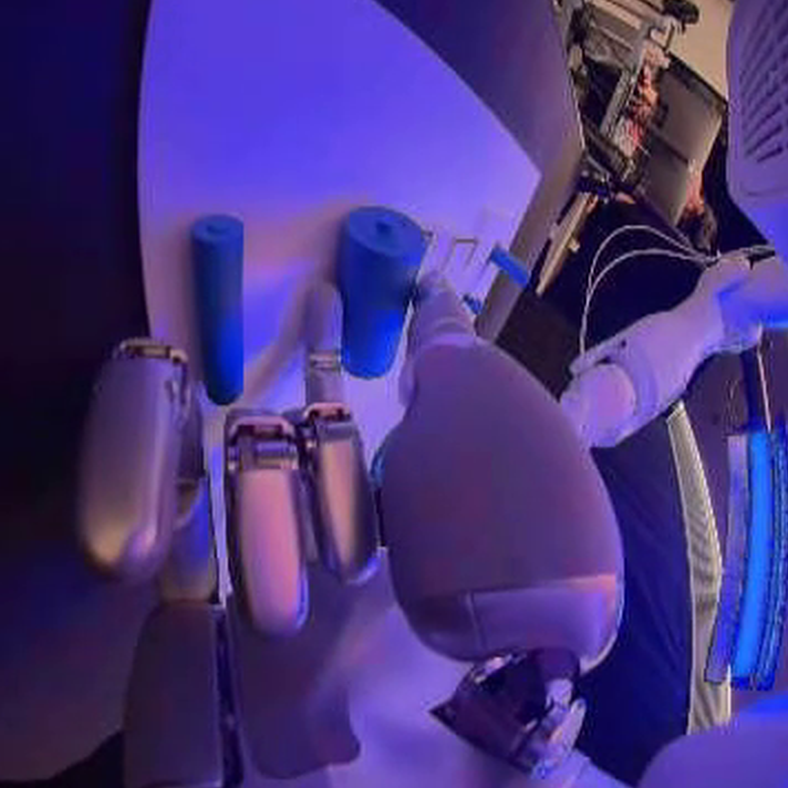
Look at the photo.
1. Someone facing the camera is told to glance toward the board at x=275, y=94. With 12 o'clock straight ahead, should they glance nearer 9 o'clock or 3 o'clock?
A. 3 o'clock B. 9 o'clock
A
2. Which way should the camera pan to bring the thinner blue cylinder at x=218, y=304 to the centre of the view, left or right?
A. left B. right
A
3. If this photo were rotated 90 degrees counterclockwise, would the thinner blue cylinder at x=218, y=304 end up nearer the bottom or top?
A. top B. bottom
B
